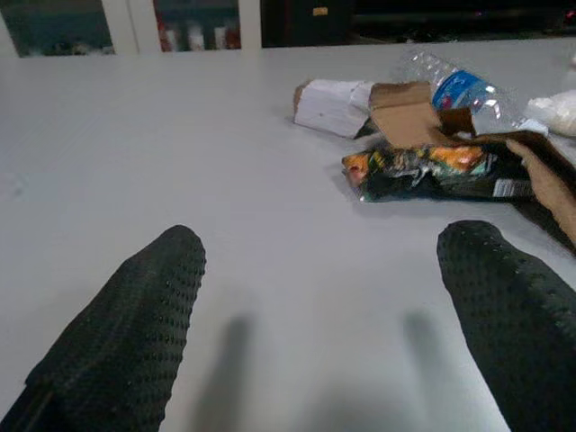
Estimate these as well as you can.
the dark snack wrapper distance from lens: 22.8 cm
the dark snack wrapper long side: 11.4 cm
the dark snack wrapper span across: 3.3 cm
